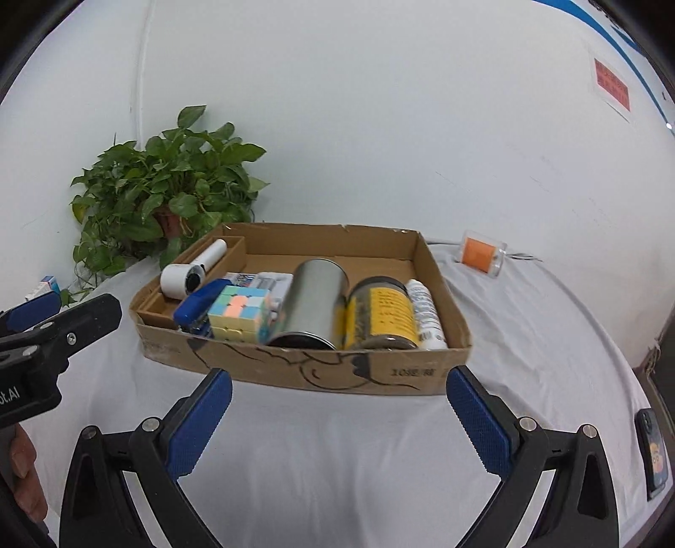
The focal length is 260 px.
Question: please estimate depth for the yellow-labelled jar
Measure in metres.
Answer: ~0.318 m.

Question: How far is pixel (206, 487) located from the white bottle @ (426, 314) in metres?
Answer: ~0.358 m.

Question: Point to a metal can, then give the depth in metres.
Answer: (314, 299), 0.338 m

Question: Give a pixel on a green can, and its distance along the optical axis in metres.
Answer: Green can not found.

